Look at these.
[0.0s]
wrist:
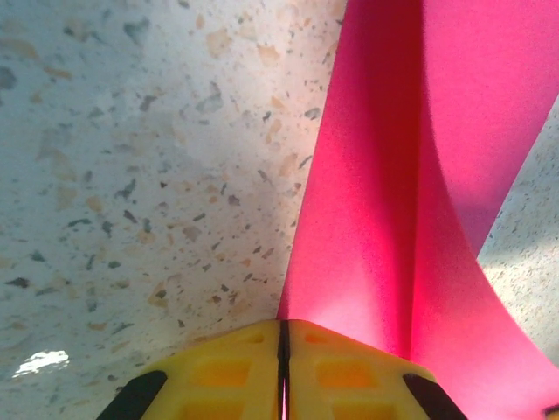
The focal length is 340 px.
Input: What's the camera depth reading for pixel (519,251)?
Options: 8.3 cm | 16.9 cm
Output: 16.9 cm
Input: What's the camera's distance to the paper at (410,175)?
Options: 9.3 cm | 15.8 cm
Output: 9.3 cm
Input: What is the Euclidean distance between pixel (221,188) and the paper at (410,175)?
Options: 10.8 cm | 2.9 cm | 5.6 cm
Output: 5.6 cm
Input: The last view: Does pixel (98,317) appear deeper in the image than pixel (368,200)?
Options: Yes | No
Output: No
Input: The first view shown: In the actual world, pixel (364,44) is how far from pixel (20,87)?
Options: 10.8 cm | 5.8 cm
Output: 5.8 cm
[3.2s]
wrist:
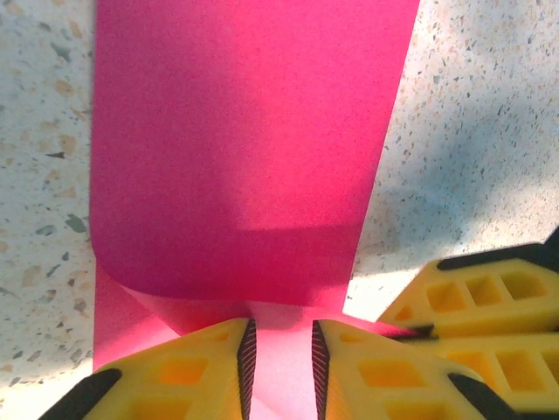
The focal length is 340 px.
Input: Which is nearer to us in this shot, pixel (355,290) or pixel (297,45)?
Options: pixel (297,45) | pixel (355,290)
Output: pixel (297,45)
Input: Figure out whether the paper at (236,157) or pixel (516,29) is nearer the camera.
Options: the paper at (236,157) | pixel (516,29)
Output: the paper at (236,157)
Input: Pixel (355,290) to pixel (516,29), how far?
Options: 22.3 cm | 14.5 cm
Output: 14.5 cm
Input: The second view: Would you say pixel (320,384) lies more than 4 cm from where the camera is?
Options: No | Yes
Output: Yes
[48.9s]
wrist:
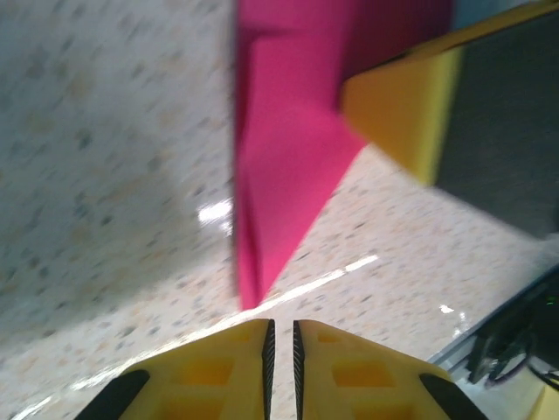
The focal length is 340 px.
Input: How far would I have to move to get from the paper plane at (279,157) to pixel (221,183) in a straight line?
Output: 2.1 cm
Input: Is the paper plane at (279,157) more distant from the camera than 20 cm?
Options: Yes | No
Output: No
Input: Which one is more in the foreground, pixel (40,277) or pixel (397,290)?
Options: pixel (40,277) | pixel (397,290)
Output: pixel (40,277)
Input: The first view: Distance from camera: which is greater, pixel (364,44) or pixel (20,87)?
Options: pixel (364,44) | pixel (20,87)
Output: pixel (364,44)
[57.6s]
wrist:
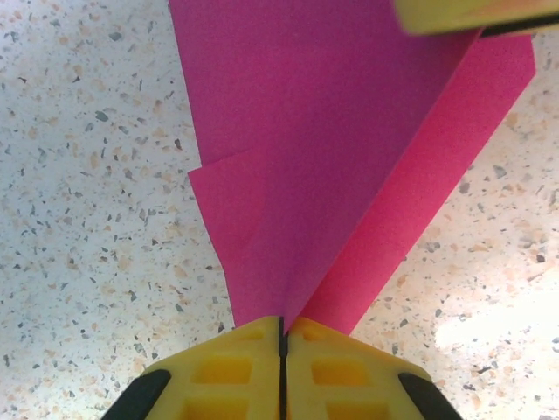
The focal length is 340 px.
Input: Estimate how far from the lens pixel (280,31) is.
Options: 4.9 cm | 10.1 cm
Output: 10.1 cm
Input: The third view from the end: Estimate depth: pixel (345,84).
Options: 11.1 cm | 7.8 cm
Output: 11.1 cm
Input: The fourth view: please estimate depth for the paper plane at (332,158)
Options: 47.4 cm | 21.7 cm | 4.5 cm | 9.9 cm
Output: 9.9 cm
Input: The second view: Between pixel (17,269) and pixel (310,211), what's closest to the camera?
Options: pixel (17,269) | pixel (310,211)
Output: pixel (17,269)
